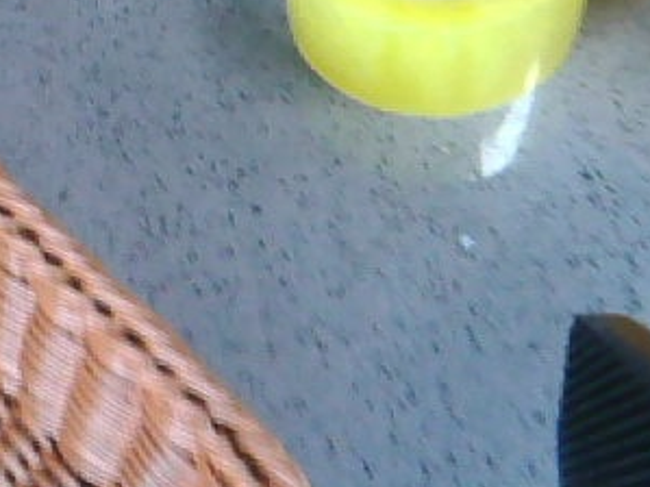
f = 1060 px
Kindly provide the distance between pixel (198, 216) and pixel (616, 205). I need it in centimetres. 13.7
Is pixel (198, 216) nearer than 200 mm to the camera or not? nope
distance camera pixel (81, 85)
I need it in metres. 0.390
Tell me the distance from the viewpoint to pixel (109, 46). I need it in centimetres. 39.8
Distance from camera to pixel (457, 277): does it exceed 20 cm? yep
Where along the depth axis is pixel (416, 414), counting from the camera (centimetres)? 32.6
